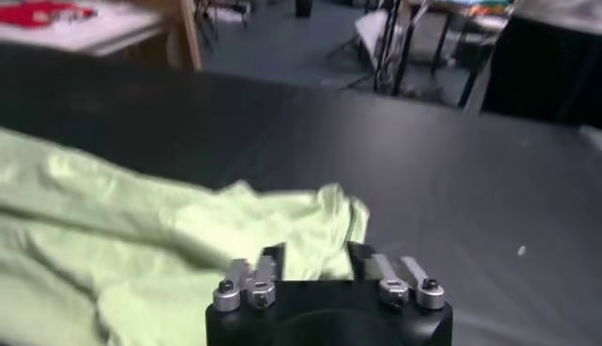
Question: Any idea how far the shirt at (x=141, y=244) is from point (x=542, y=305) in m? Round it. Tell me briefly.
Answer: Estimated: 0.38 metres.

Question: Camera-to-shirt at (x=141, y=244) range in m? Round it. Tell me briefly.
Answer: Estimated at 0.29 metres.

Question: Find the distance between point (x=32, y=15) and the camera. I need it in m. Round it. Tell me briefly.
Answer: It's 0.89 metres away.

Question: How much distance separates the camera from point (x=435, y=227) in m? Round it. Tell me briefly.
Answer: It's 0.36 metres away.

